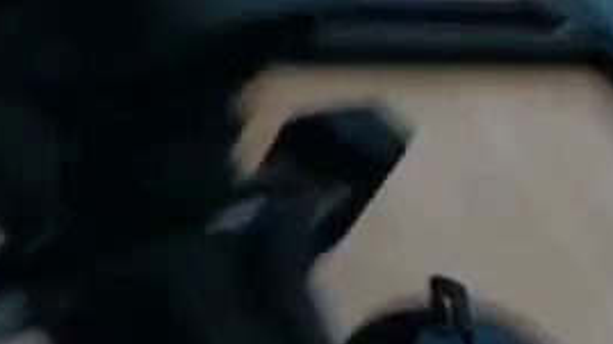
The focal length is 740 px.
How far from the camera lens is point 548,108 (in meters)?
0.51

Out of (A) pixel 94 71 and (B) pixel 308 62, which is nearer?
(A) pixel 94 71

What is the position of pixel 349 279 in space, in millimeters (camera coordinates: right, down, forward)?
(22, 53, 361)

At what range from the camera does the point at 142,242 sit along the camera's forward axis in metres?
0.17

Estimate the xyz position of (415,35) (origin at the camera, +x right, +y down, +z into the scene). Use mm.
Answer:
(79, -96, 528)

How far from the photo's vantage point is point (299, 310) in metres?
0.18

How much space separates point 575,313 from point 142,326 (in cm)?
26.7

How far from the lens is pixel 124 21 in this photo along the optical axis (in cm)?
15.0

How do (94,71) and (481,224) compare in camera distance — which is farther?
(481,224)

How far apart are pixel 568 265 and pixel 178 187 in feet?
0.91

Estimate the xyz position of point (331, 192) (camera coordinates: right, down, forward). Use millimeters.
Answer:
(8, 6, 225)

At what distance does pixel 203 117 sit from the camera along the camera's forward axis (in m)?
0.18

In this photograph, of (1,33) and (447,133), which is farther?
(447,133)

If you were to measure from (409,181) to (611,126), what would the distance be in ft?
0.58

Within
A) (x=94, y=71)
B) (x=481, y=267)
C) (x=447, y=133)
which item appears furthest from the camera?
(x=447, y=133)

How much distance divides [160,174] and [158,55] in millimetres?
34

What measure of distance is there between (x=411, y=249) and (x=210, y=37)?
256mm

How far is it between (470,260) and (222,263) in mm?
232

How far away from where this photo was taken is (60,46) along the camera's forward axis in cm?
16.3

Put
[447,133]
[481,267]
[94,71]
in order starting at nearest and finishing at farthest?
[94,71] < [481,267] < [447,133]

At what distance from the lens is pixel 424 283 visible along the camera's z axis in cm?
36.4

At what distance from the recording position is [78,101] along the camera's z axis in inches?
6.46

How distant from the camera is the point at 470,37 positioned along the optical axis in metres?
0.54
